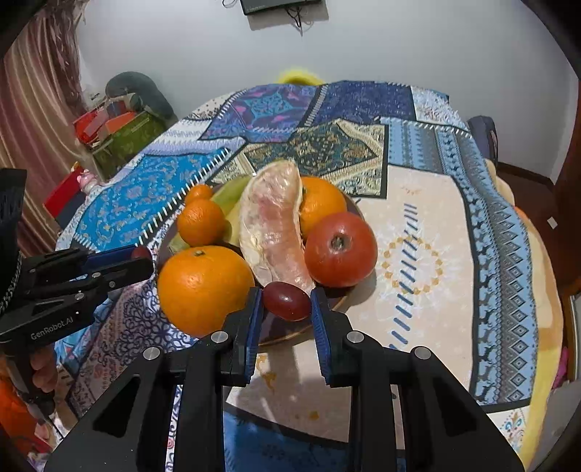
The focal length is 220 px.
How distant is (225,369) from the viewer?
64 millimetres

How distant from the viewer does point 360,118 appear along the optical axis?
328 mm

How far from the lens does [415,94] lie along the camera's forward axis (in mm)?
329

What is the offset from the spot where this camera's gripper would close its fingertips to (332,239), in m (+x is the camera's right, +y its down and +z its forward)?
(0.027, -0.037, 0.000)

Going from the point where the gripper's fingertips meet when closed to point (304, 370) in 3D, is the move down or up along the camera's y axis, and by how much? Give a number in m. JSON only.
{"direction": "down", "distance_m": 0.050}

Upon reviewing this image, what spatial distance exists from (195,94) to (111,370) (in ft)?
4.990

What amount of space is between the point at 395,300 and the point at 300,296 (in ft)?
0.277

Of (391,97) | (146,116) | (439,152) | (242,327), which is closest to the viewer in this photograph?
(242,327)

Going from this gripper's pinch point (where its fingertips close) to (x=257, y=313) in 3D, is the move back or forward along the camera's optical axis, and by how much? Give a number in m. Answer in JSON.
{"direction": "back", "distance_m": 0.033}

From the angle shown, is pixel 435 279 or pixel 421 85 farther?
pixel 421 85

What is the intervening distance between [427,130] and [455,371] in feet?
1.153

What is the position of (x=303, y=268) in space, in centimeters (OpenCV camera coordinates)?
(1.4, 1.9, 15.2)

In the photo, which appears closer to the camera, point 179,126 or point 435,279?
point 435,279

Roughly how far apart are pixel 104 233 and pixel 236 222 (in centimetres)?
26.0

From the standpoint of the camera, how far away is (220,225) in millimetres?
161

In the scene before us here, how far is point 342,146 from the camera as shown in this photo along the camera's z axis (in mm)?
295

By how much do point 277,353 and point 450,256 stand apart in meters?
0.163

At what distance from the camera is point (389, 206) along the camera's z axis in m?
0.207

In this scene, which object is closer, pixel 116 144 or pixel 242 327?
pixel 242 327

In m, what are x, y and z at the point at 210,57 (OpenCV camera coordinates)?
(-0.429, -1.077, 0.938)

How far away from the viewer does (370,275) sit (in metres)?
0.168

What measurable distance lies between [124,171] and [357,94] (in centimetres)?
54.4

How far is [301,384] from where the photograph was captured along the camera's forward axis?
12.6 cm

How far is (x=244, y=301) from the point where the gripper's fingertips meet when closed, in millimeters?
25

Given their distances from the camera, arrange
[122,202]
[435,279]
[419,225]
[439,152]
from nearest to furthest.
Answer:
[435,279]
[419,225]
[439,152]
[122,202]

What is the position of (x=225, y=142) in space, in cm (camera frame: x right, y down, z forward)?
(-10.7, -18.1, 37.5)

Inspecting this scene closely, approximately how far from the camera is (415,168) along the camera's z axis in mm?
248
